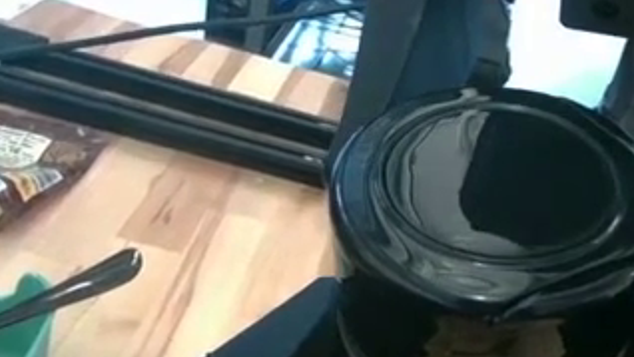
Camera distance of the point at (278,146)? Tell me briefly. 53.6 cm from the camera.
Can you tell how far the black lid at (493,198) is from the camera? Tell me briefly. Roughly 7.9 cm from the viewpoint.
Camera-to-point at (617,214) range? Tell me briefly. Estimated at 7.5 cm.
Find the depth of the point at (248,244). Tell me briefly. 45.9 cm.
